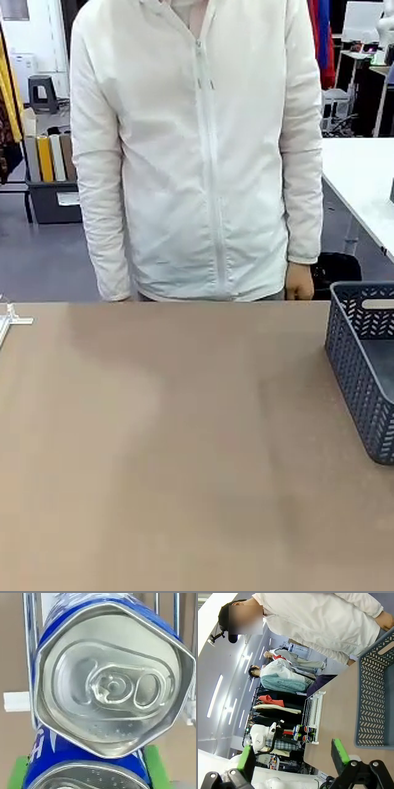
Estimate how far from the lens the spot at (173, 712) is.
0.105 m

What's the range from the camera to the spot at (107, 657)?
0.096 m

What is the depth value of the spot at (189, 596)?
0.231 m

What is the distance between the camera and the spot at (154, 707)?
0.103 m

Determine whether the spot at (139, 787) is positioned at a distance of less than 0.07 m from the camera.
no

